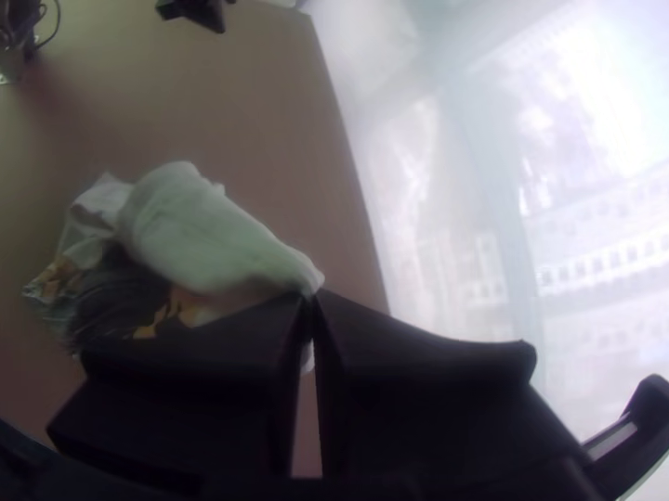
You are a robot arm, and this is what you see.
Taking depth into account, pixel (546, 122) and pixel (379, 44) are 55.4 centimeters apart.
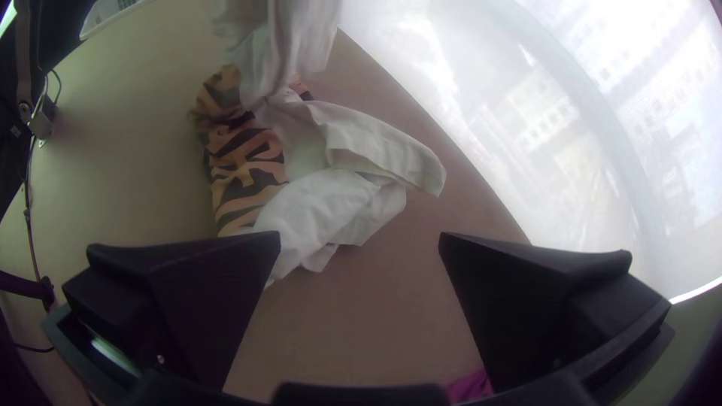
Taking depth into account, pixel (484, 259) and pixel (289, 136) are 25.1 centimeters apart.
